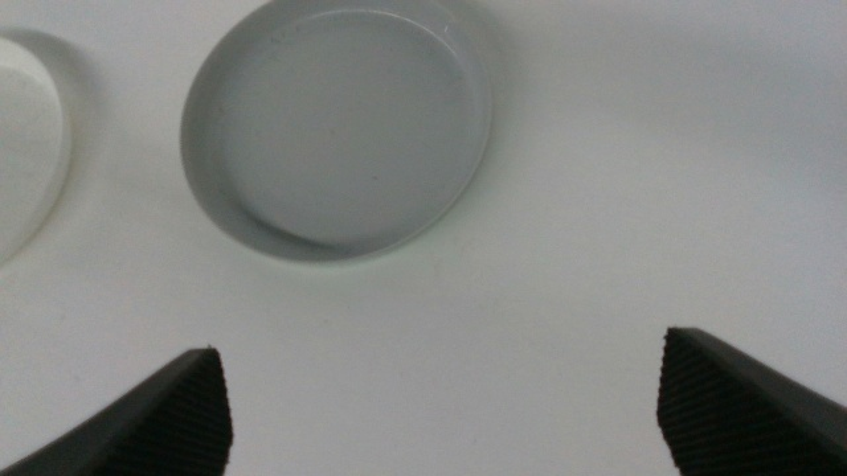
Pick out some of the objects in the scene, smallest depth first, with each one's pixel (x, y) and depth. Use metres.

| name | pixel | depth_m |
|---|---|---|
| gray round plate | [316, 130] | 0.372 |
| white round plate | [35, 134] | 0.399 |

